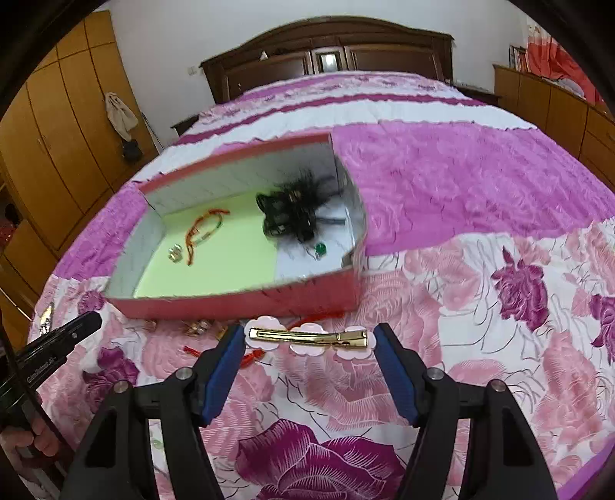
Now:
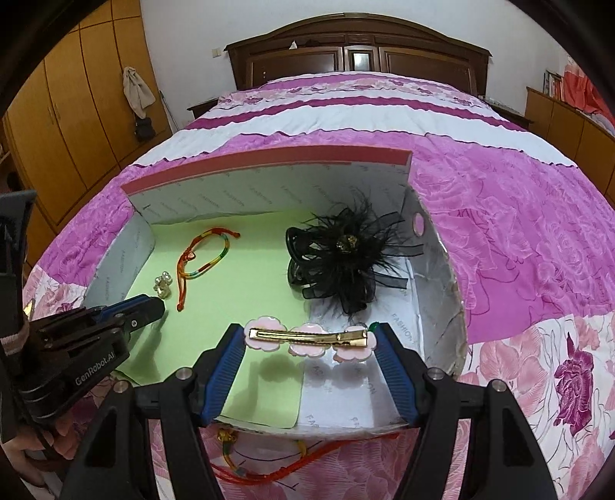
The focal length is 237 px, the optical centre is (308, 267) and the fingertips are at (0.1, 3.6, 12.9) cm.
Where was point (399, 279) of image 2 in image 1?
[339, 219]
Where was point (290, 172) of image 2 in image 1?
[257, 161]
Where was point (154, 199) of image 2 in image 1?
[165, 195]
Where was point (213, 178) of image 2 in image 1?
[207, 173]
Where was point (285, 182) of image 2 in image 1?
[256, 169]
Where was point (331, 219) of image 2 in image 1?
[286, 186]
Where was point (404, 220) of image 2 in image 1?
[336, 179]
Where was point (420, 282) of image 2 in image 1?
[352, 219]
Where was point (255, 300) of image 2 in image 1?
[243, 249]
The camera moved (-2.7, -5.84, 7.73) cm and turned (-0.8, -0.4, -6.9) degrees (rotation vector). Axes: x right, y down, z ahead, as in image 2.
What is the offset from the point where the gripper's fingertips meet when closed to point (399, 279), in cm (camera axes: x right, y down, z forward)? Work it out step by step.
Same point in image 1: (339, 219)
Lens distortion: small
With the camera's turn undone = (339, 219) rotated by (0.8, 0.4, 6.9) degrees = (347, 220)
Shift in y = 220 - 279 = -59 px
Pixels from centre = 220 - 267 = -47 px
Depth = (focal length * move down - pixels from centre * move ahead) / shift = (237 * (-5.84) - (-47) * 7.73) / (-59) = (-1384.08 - (-363.31)) / (-59) = -1020.77 / (-59) = 17.3 cm
Right of the camera ~ 7.0 cm
Down from the camera ~ 0.9 cm
From the fingertips = (right, down, depth) - fingertips = (7.0, 0.9, 17.3) - (0.1, 3.6, 12.9) = (6.9, -2.7, 4.4) cm
Between the fingers? no
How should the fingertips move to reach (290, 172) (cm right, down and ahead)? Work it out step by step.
Same point in image 1: (257, 161)
Lens distortion: too large to triangulate
Depth ~ 16.2 cm
Right of the camera ~ -1.3 cm
Down from the camera ~ -6.9 cm
From the fingertips = (right, down, depth) - fingertips = (-1.3, -6.9, 16.2) - (0.1, 3.6, 12.9) = (-1.4, -10.5, 3.3) cm
Between the fingers? no
